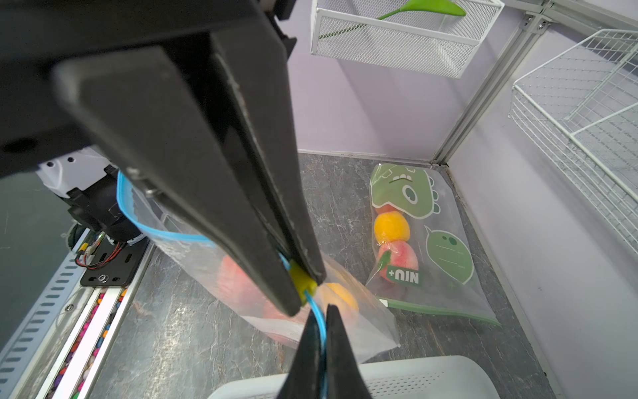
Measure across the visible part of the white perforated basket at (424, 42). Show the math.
Actual size ~ 26.6 cm
Edge pixels: (312, 39), (483, 39)
Apparent size = 483 - 312 = 171 px
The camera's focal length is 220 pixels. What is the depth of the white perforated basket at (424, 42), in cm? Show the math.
Depth = focal length * actual size / apparent size = 220 * 26.6 / 171 = 34.2 cm
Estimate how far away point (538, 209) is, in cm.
44.8
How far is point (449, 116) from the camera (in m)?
0.622
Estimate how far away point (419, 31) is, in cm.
33.3
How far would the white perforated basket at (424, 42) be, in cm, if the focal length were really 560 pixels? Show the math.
Depth = focal length * actual size / apparent size = 560 * 26.6 / 171 = 87.1 cm
